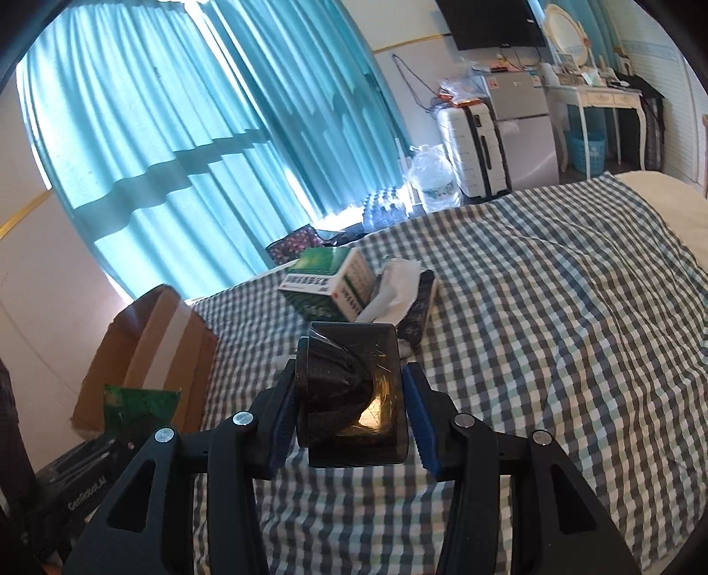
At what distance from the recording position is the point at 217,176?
1172 millimetres

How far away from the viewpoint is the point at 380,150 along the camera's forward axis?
175.3 cm

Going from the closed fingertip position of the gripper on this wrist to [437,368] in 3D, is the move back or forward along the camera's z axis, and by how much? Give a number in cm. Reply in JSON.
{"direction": "forward", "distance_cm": 12.9}

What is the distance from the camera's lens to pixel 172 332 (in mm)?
340

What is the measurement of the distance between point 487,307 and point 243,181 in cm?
155.2

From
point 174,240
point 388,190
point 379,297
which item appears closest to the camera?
point 379,297

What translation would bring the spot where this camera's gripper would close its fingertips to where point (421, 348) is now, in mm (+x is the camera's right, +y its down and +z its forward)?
(71, 19, 154)

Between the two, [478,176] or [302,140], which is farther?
[302,140]

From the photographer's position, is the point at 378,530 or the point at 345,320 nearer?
the point at 378,530

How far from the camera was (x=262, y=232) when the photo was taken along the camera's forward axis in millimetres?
1567

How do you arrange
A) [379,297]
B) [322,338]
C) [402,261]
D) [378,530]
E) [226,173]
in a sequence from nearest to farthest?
[322,338] → [378,530] → [379,297] → [402,261] → [226,173]

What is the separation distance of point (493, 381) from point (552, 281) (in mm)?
142

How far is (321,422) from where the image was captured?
98 millimetres

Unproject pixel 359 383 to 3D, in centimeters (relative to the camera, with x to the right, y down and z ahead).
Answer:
(0.2, 3.5, 10.7)

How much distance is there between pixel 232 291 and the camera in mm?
515

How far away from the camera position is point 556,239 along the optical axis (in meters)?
0.289

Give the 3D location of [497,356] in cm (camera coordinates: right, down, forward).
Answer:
(13.9, 5.7, 23.3)

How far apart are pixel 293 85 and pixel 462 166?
127.9 centimetres

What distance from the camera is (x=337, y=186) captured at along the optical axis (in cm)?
198.1

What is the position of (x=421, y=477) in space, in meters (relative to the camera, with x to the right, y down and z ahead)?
(0.057, 0.153, 0.189)

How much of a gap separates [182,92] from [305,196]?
1226 millimetres

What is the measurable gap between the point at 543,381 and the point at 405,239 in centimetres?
28.6

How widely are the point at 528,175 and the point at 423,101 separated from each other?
2.730 feet

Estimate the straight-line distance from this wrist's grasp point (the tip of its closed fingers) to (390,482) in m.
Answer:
0.142

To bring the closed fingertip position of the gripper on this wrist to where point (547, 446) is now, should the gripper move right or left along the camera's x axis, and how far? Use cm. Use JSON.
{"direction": "right", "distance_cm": 5.4}

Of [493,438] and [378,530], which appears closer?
[493,438]

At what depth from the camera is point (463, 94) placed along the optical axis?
110.7cm
